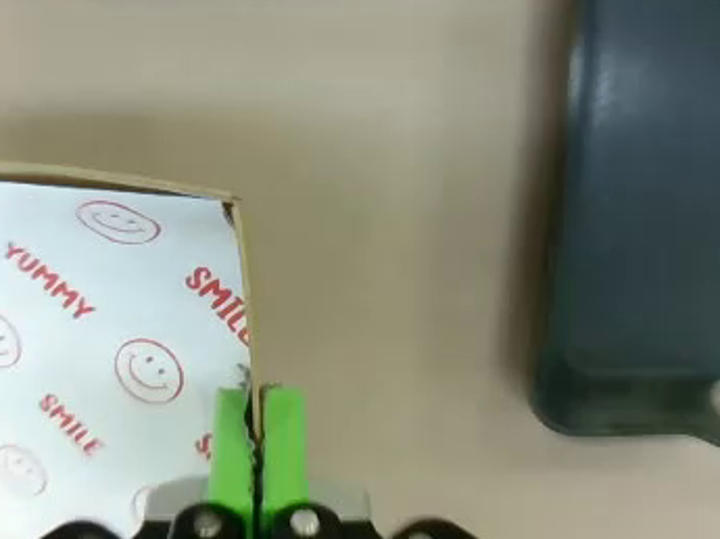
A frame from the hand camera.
Would you say the surface at (539,469) or the surface at (218,253) is farther from the camera? -> The surface at (539,469)
What's the depth to the surface at (362,232), in centimeters? No need to be exact. -> Around 29 centimeters
hey which is further back, the surface at (230,335) or the surface at (552,435) -> The surface at (552,435)
is the surface at (681,462) further away than 90 centimeters from cam
(Y/N) -> N
The surface at (372,400) — depth, in centimeters? No need to be exact. -> Around 32 centimeters
How far apart are the surface at (362,232) and the surface at (539,469) in real space, point to point, in centimeters? No need to be exact. -> Around 14 centimeters
